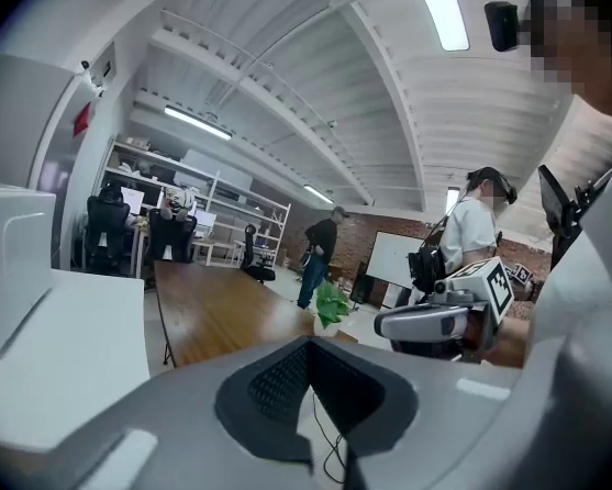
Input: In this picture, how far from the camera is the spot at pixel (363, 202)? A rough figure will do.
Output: Roughly 4.8 meters from the viewpoint.
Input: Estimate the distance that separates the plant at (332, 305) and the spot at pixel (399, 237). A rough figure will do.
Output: Best guess: 2.8 meters.
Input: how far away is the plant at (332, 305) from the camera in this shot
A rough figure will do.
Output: About 0.5 meters.
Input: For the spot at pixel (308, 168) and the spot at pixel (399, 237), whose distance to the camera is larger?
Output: It would be the spot at pixel (308, 168).
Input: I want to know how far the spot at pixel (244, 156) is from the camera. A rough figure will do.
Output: The spot at pixel (244, 156) sits about 3.6 meters away.
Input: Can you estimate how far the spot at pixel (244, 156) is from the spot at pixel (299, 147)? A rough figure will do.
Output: The distance is about 1.4 meters.
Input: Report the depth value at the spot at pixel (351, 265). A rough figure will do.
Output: The spot at pixel (351, 265) sits about 4.6 meters away.
